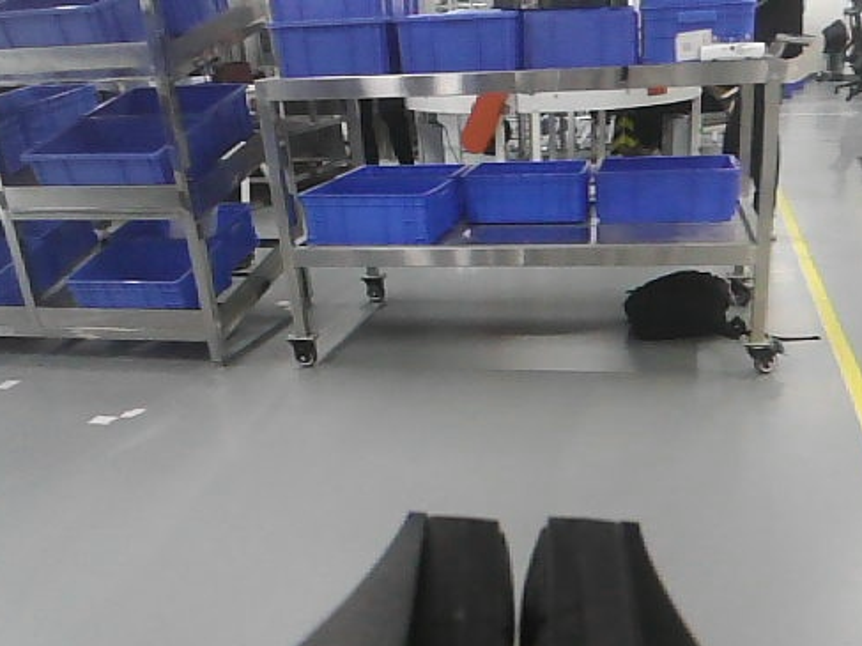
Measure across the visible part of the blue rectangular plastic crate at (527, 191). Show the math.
Real size ≈ 40.0 cm
Edge pixels: (464, 193), (588, 191)
Size in pixels = √((588 - 464)² + (193 - 191)²) = 124 px
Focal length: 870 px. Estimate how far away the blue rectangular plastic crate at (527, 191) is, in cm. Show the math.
Depth = focal length · real size / size in pixels = 870 · 40.0 / 124 = 280.6 cm
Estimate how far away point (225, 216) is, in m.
3.092
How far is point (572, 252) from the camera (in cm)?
248.6
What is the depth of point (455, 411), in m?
2.362
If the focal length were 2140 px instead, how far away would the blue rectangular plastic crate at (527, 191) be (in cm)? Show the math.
Depth = focal length · real size / size in pixels = 2140 · 40.0 / 124 = 690.3 cm
